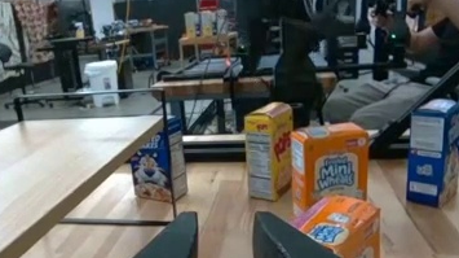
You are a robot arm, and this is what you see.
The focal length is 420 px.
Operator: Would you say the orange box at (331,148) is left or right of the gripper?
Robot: right
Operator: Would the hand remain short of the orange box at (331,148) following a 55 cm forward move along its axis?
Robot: no
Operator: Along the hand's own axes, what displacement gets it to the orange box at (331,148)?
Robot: 14.0 cm to the right, 8.8 cm down, 33.4 cm forward
